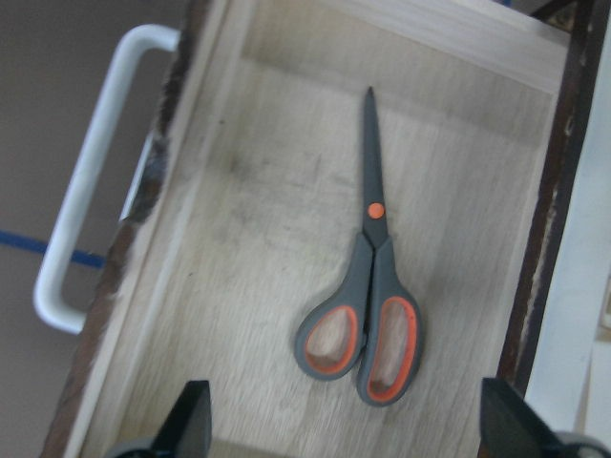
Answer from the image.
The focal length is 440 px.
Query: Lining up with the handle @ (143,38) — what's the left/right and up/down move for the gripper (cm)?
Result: Correction is 9.9 centimetres left and 15.0 centimetres up.
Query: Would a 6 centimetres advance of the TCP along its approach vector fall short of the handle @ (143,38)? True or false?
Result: true
